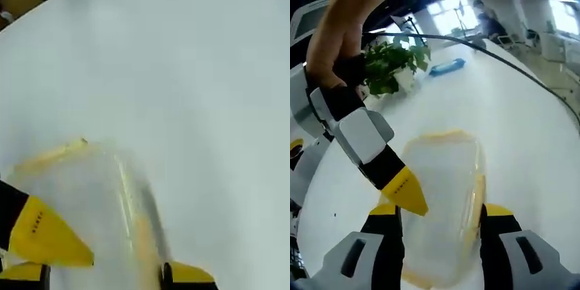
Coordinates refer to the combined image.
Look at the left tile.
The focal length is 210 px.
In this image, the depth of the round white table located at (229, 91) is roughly 0.21m.
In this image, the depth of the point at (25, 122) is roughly 0.25m.
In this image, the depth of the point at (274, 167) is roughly 0.17m.
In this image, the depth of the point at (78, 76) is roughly 0.26m.
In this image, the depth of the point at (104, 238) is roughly 0.18m.
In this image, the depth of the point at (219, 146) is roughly 0.19m.
